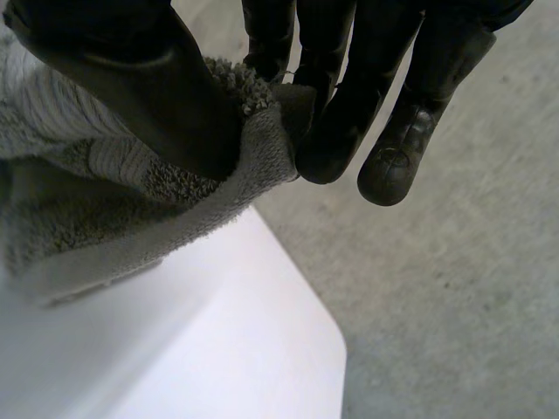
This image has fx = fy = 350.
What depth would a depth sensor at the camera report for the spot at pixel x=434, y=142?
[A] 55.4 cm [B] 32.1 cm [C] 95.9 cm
A
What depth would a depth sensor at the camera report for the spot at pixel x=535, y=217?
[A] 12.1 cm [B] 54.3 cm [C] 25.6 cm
B
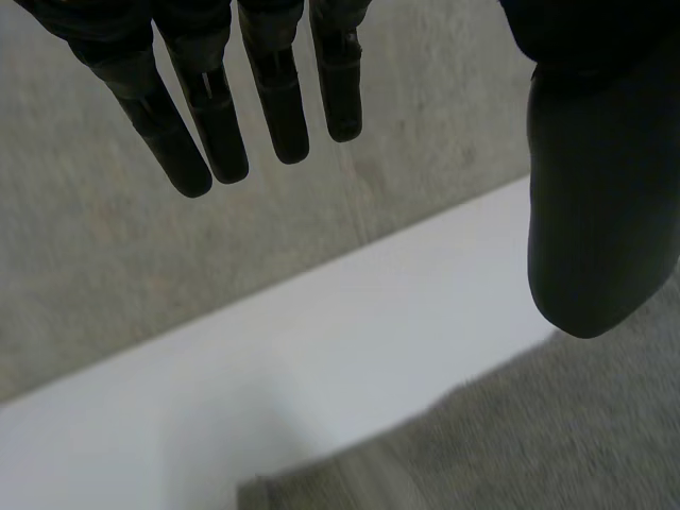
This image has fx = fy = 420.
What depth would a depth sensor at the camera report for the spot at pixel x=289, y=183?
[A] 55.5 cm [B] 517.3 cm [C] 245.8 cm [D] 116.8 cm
A
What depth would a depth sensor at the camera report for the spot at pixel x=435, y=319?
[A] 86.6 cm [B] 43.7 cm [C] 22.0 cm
B
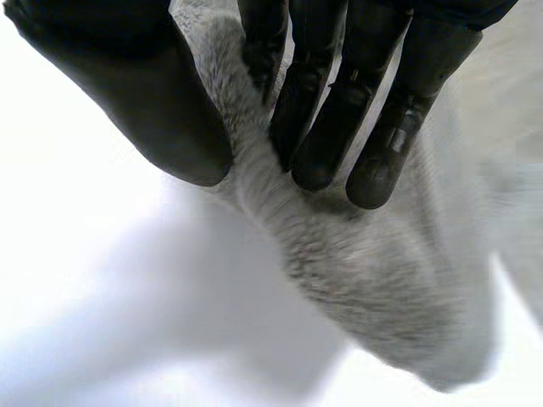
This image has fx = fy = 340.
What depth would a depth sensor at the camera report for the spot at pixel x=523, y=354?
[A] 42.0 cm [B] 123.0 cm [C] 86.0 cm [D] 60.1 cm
A
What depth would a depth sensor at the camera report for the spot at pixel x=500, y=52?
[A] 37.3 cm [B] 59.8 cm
B
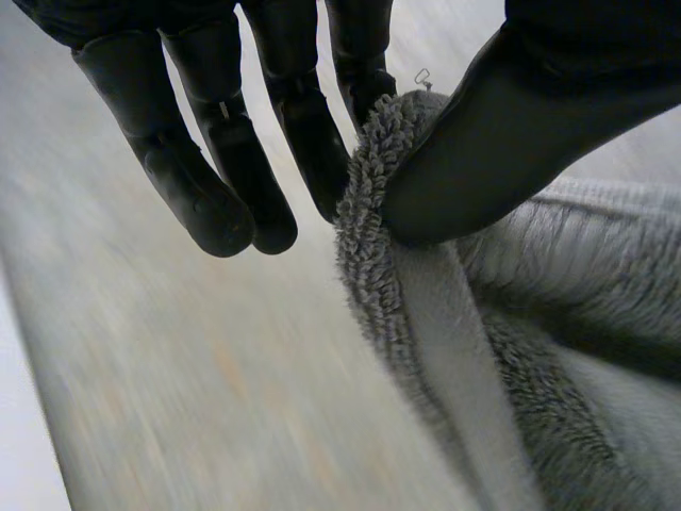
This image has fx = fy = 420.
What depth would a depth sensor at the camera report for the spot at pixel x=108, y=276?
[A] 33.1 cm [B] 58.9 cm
B
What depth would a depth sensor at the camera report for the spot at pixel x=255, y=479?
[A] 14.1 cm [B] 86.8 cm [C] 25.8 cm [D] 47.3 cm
D
